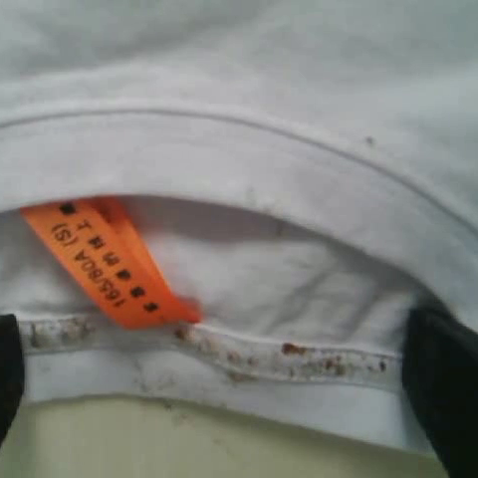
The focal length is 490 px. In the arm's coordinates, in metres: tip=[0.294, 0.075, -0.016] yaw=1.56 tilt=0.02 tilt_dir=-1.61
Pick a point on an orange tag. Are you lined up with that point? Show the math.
Orange tag: at (90, 234)
Spot straight below the gripper: (216, 347)
Gap right in the picture ≈ -0.027 m
Gap up in the picture ≈ 0.032 m
Picture right, in the arm's axes = (cos(yaw), sin(yaw)) = (cos(1.56), sin(1.56)) = (0.011, 1.000)
Picture up, in the arm's axes = (-sin(yaw), cos(yaw)) = (-1.000, 0.011)
Move = gap right × picture right + gap up × picture up = -0.027 × (0.011, 1.000) + 0.032 × (-1.000, 0.011) = (-0.032, -0.027) m
Target = tip + move = (0.294, 0.075) + (-0.032, -0.027) = (0.262, 0.048) m
Distance to move = √((-0.032)² + (-0.027)²) = 0.042 m
Lined up (within 0.02 m)? 0.042 ≥ 0.02, so no
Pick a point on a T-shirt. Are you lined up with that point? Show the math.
T-shirt: at (316, 163)
Spot straight below the gripper: (216, 347)
Gap right in the picture ≈ 0.022 m
Gap up in the picture ≈ 0.046 m
Picture right, in the arm's axes = (cos(yaw), sin(yaw)) = (cos(1.56), sin(1.56)) = (0.011, 1.000)
Picture up, in the arm's axes = (-sin(yaw), cos(yaw)) = (-1.000, 0.011)
Move = gap right × picture right + gap up × picture up = 0.022 × (0.011, 1.000) + 0.046 × (-1.000, 0.011) = (-0.046, 0.023) m
Target = tip + move = (0.294, 0.075) + (-0.046, 0.023) = (0.248, 0.098) m
Distance to move = √((-0.046)² + 0.023²) = 0.051 m
Lined up (within 0.02 m)? 0.051 ≥ 0.02, so no
